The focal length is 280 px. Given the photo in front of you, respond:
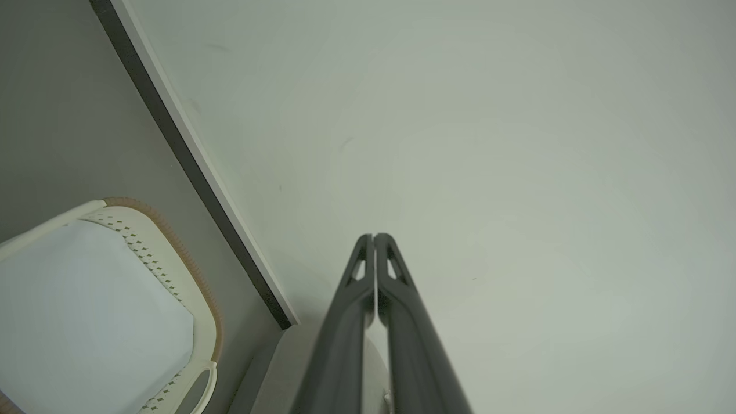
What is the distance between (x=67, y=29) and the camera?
1.403ft

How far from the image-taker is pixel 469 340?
2.718 feet

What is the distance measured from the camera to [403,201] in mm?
616

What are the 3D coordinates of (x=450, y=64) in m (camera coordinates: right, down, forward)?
(0.137, -0.237, 0.475)

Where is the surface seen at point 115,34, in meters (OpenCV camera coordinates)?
(-0.450, -0.309, 0.491)

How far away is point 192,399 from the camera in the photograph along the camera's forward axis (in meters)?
0.40

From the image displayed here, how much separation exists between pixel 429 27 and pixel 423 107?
12.2cm

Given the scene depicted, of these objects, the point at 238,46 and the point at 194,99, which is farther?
the point at 194,99

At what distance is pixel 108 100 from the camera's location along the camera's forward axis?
48.4 centimetres

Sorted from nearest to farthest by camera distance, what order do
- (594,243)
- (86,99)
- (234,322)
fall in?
(86,99) → (594,243) → (234,322)

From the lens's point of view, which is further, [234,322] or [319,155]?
[234,322]

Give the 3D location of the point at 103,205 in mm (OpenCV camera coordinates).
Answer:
(-302, -2, 311)

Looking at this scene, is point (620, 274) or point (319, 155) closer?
point (319, 155)

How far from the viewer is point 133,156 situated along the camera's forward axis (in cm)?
51.4

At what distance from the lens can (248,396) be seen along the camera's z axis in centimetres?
58.3

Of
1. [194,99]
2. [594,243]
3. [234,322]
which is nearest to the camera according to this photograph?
[194,99]

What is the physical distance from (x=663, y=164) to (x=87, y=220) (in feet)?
3.10

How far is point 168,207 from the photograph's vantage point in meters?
0.57

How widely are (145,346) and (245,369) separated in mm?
365

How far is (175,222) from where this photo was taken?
0.58 metres

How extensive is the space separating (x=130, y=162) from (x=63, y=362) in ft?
1.12

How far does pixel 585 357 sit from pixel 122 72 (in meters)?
1.36
